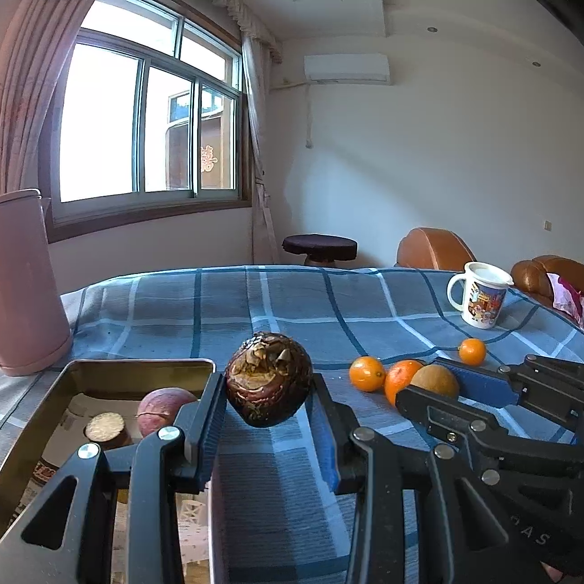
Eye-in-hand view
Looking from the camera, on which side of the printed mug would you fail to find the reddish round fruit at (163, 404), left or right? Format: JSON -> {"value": "right"}
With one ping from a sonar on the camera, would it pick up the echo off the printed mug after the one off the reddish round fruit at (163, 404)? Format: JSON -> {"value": "yes"}
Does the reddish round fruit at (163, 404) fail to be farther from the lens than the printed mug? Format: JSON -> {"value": "yes"}
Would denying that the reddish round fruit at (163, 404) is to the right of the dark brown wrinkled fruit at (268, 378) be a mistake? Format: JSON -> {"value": "no"}
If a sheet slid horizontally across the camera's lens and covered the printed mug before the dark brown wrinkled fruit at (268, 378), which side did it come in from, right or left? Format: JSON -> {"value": "right"}
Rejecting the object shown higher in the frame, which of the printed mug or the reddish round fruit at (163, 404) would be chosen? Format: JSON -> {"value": "the reddish round fruit"}
